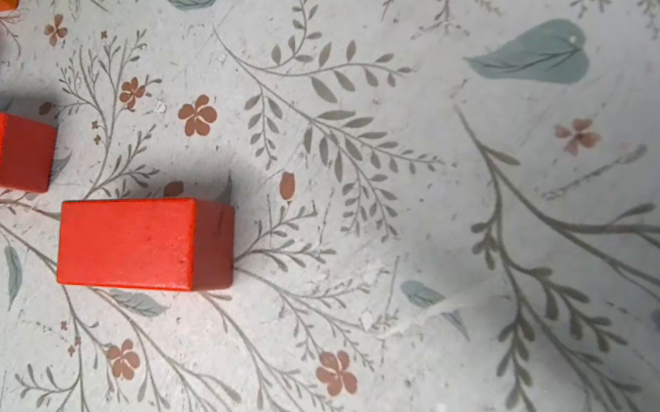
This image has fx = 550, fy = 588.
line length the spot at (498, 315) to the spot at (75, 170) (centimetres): 17.7
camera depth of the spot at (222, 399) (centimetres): 19.8
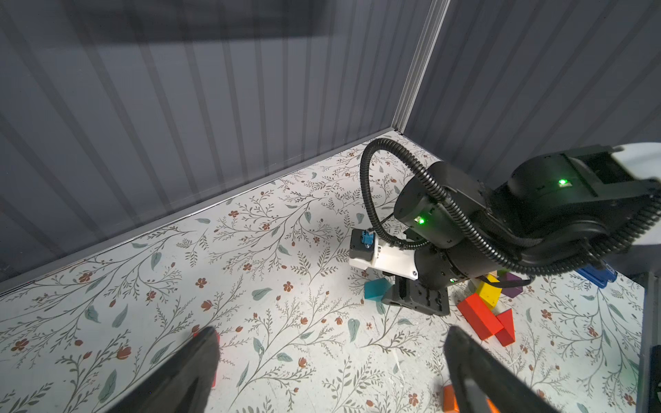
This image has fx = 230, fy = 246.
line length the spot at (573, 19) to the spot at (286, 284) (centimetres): 76.1
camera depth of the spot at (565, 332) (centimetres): 41.0
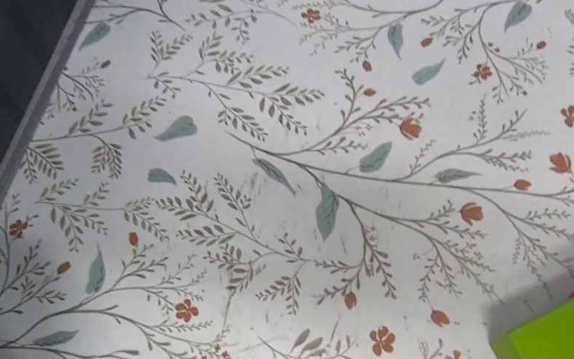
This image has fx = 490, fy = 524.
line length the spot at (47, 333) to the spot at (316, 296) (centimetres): 17.7
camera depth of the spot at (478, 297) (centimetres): 30.8
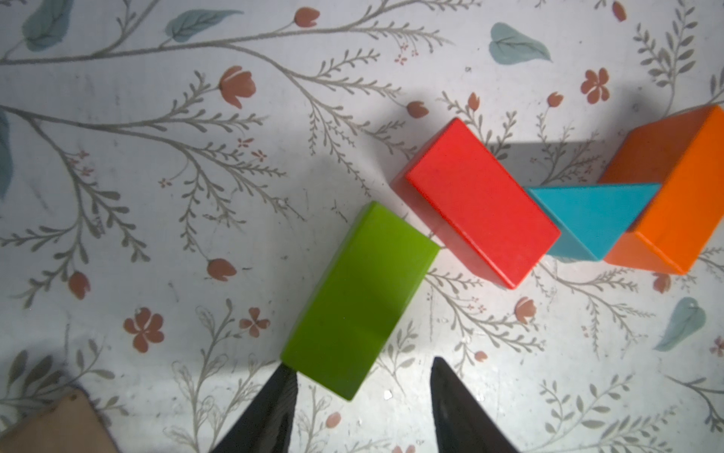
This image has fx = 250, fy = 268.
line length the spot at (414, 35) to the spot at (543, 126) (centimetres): 7.5
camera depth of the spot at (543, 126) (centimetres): 12.4
